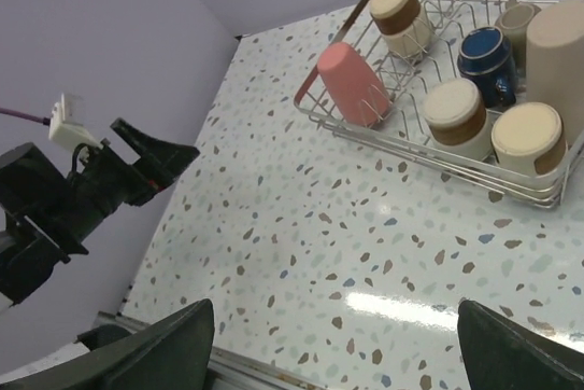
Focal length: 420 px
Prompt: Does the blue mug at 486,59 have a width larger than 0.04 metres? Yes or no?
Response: Yes

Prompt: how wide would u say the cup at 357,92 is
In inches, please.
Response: 3 inches

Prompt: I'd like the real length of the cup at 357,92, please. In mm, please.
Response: 122 millimetres

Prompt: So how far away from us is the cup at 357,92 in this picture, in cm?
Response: 60 centimetres

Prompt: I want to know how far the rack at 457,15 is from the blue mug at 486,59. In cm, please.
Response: 26 centimetres

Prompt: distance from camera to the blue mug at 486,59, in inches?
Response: 19 inches

